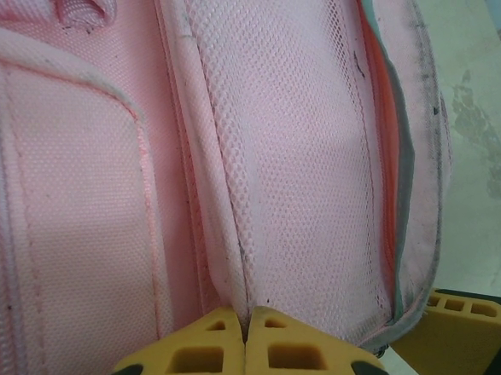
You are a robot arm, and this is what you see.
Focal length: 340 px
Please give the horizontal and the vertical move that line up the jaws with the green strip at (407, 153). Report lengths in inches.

right: 2.7 inches, then up: 1.1 inches

